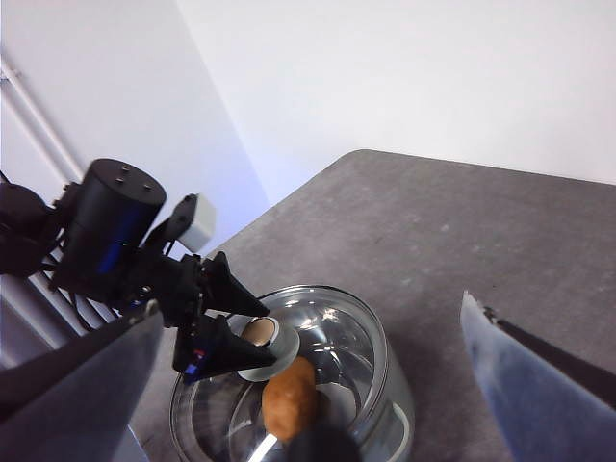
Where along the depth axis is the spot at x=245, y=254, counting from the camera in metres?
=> 0.901
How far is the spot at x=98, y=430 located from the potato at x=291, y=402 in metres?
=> 0.387
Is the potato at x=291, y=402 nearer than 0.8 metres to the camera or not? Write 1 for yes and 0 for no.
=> 1
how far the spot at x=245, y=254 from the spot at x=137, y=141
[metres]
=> 0.726
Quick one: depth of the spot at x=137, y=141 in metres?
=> 1.388
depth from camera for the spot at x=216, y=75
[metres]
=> 1.476
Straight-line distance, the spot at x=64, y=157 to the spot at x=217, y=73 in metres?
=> 0.544
